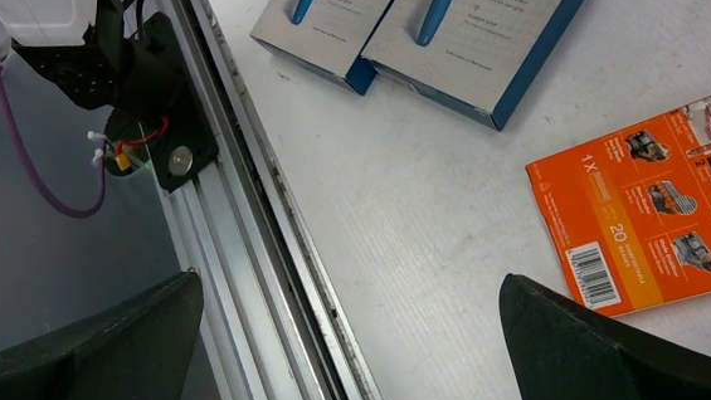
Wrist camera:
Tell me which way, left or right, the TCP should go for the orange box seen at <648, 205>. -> right
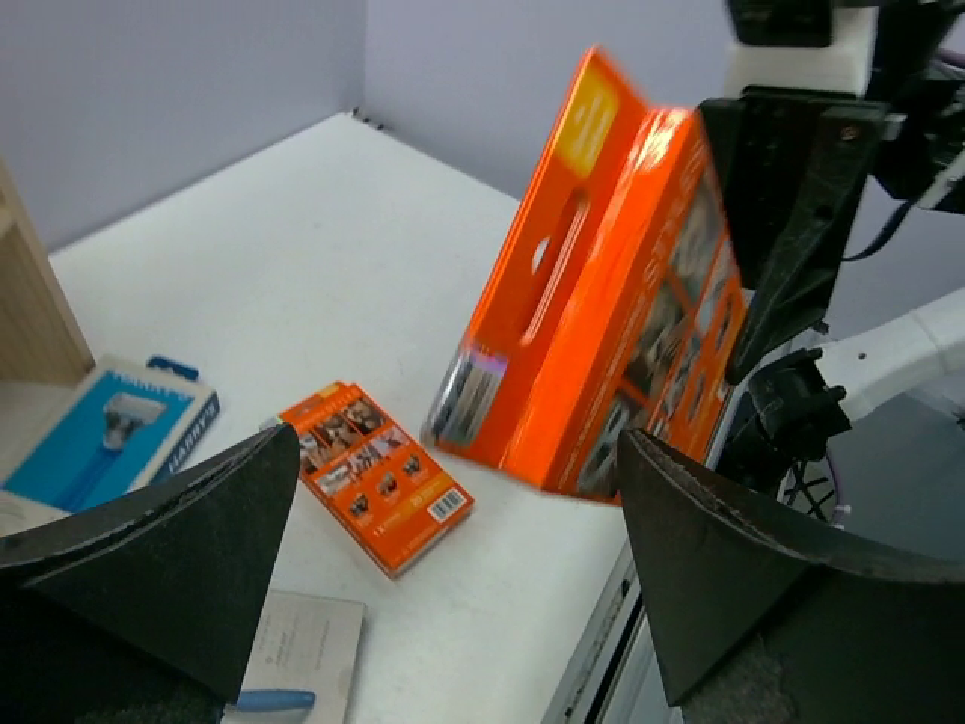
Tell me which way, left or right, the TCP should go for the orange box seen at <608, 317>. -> right
